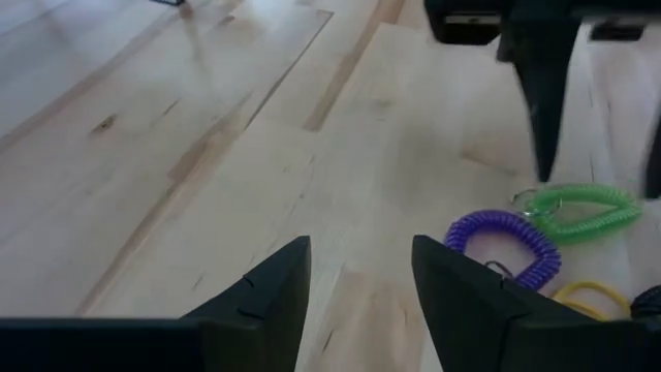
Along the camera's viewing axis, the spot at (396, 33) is 29.2 cm out.
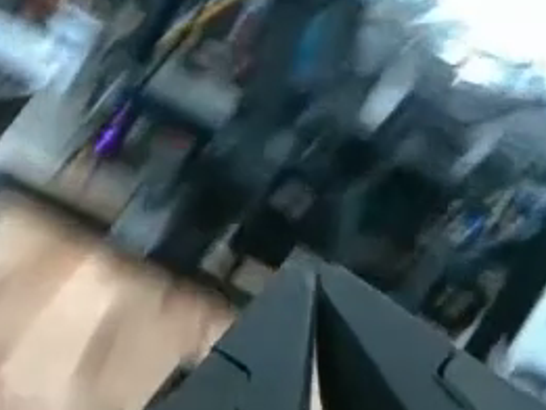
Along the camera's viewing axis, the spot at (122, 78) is 114.3 cm out.
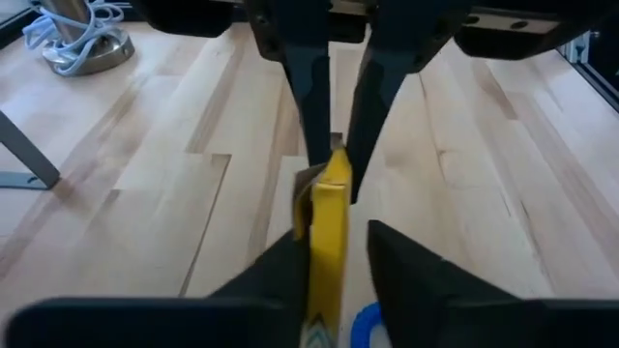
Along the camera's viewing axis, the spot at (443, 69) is 36.8 cm out.
